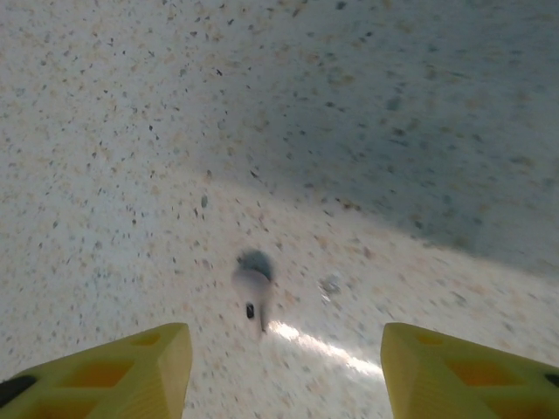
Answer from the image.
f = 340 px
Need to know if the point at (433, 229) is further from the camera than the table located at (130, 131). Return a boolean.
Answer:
False
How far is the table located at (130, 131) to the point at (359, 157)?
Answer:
It comes to 10.4 cm.
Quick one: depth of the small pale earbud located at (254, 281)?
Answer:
About 14.1 cm.
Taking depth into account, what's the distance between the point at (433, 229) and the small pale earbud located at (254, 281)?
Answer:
~7.2 cm
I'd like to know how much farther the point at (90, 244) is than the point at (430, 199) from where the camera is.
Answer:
Just about 5.8 cm.
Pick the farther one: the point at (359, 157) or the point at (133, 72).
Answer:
My answer is the point at (133, 72).
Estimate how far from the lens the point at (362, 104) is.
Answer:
Approximately 12.1 cm.
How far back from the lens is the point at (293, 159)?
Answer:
About 13.3 cm from the camera.
